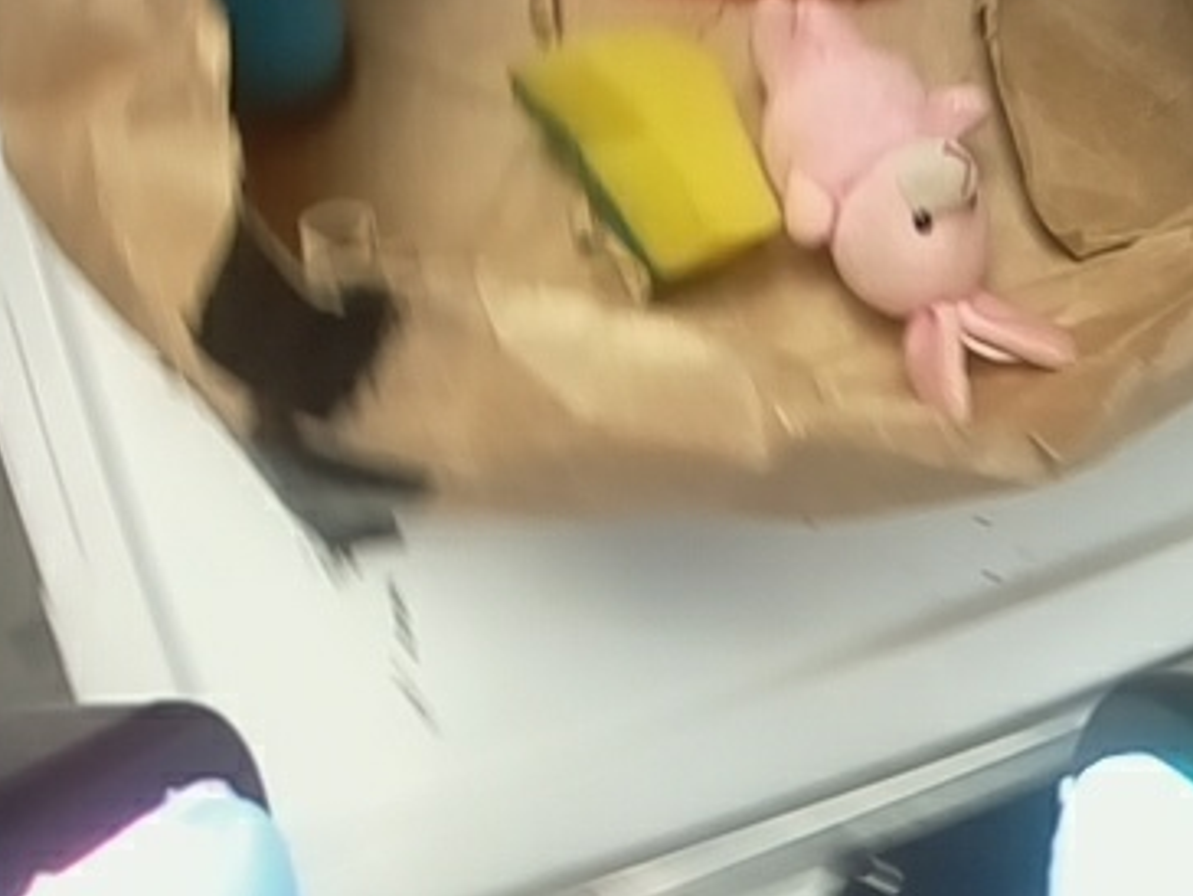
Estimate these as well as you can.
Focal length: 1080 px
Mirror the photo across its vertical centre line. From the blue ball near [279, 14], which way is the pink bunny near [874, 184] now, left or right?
Left.

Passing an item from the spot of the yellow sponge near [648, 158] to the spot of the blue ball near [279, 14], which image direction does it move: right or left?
Left.

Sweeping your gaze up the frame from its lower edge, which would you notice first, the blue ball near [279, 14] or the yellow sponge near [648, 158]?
The yellow sponge.

